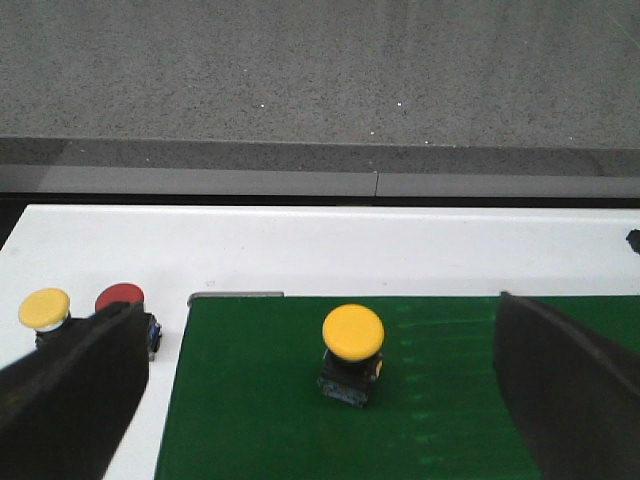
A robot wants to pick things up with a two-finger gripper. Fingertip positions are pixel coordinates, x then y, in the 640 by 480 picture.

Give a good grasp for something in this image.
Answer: [[306, 344], [395, 358]]

